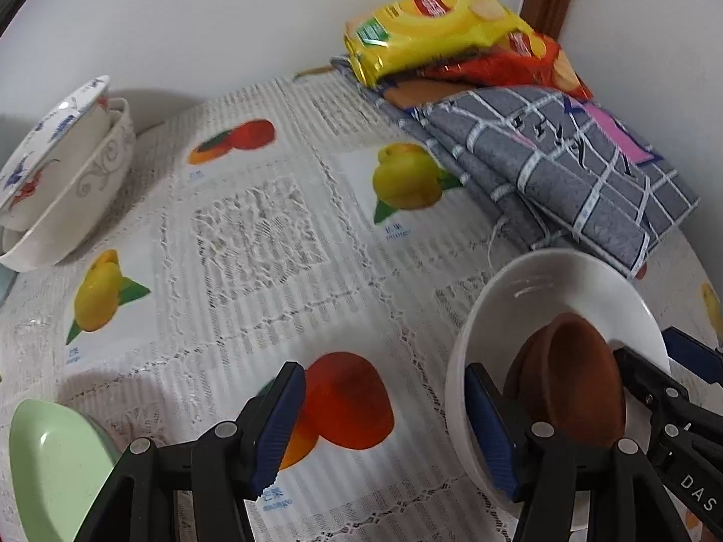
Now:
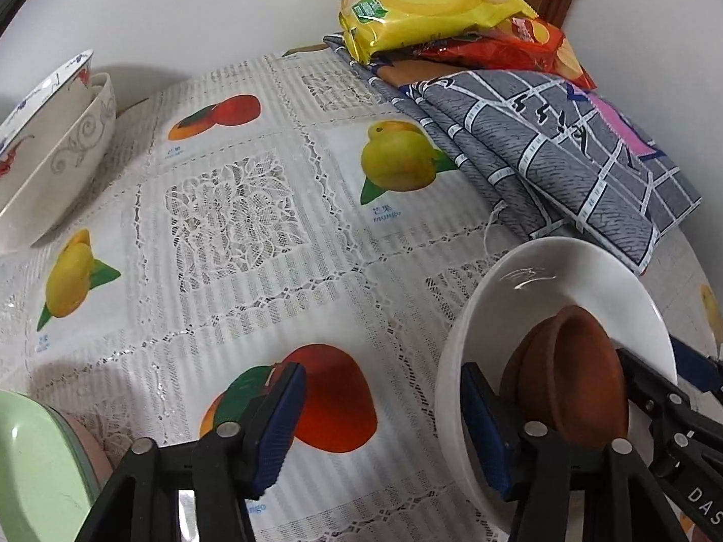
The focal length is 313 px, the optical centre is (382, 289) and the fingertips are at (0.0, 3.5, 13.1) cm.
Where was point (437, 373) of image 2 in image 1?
[446, 375]
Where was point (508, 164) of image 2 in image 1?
[508, 181]
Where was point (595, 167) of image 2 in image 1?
[592, 178]
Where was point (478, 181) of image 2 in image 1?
[481, 198]
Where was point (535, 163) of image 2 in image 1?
[532, 180]
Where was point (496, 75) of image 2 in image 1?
[496, 94]
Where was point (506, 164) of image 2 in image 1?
[506, 180]
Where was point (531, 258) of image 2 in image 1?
[529, 269]
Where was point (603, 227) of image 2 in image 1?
[597, 237]
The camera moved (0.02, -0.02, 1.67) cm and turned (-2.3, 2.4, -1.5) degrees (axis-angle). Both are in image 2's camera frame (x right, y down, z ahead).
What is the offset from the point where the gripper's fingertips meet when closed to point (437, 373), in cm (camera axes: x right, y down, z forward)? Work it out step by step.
Same point in image 1: (446, 375)
Lens distortion: too large to triangulate
Depth by eye: about 14.2 cm
Right of the camera = (x - centre x) * depth / focal length = (437 - 382) * 14.2 / 313 = 2.5 cm
Down from the camera = (y - centre y) * depth / focal length = (373 - 289) * 14.2 / 313 = 3.8 cm
From the fingertips = (right, down, depth) - fingertips = (2.5, 3.8, 14.2) - (0.0, 3.5, 13.1) = (2.5, 0.3, 1.1) cm
Would closing now pinch that exact spot? maybe
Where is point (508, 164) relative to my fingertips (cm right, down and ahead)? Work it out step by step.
Same point in image 1: (508, 181)
Lens distortion: too large to triangulate
Depth by eye: about 16.8 cm
Right of the camera: about 7.6 cm
Down from the camera: about -7.6 cm
From the fingertips = (right, down, depth) - fingertips = (7.6, -7.6, 16.8) - (0.0, 3.5, 13.1) = (7.6, -11.1, 3.7) cm
Would closing now pinch that exact spot? no
